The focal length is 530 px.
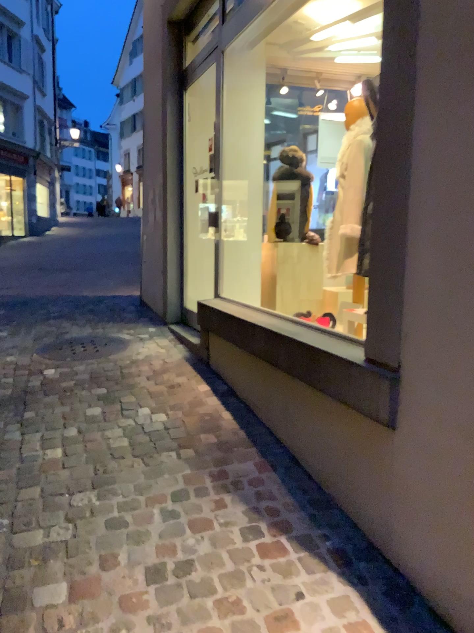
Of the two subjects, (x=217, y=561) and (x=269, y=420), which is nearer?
(x=217, y=561)

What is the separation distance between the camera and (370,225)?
1.82m

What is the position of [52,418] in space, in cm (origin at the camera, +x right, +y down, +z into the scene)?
(-101, 59, 289)

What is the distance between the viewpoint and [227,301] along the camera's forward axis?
345cm

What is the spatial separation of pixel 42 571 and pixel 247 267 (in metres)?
2.30

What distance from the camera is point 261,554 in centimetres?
181

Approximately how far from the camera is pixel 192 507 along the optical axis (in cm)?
210

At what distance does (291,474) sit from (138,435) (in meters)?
0.83

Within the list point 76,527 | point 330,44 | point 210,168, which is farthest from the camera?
point 330,44

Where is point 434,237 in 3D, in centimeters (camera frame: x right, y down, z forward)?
(57, -21, 152)

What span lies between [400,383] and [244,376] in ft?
4.82

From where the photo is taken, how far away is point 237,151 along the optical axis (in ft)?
12.5

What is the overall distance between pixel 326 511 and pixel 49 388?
200 cm

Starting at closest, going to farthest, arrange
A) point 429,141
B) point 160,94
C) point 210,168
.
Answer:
point 429,141 < point 210,168 < point 160,94

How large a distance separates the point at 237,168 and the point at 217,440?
2.03 m

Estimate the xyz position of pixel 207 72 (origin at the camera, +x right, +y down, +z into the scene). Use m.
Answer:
(-0.22, -1.79, 3.98)

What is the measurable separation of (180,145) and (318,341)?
9.97 feet

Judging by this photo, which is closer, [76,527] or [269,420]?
[76,527]

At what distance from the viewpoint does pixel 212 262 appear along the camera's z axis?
157 inches

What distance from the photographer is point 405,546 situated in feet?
5.57

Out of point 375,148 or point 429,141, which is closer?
point 429,141

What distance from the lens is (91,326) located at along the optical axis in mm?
4812

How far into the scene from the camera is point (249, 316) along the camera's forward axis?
2.95 meters
